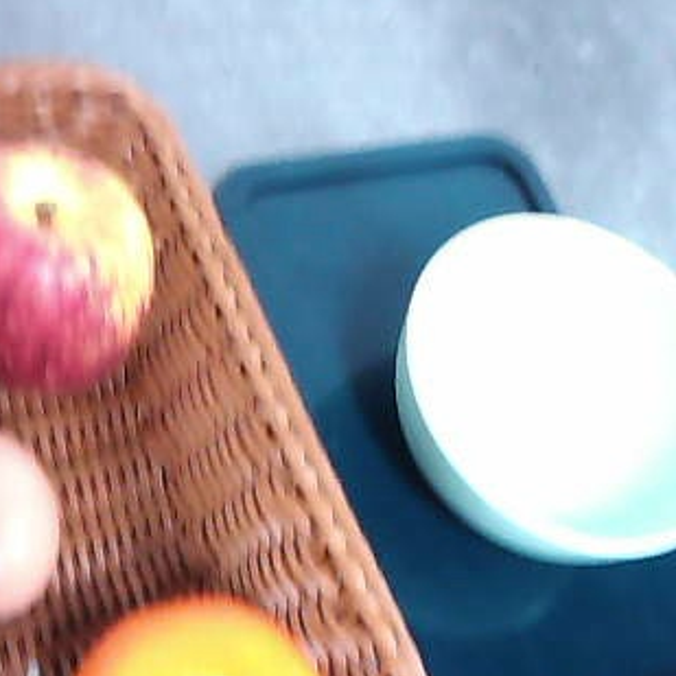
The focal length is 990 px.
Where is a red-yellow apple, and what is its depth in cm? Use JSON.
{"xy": [38, 241], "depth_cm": 28.8}
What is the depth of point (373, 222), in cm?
43.7
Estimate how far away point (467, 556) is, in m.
0.389
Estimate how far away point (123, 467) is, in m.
0.347
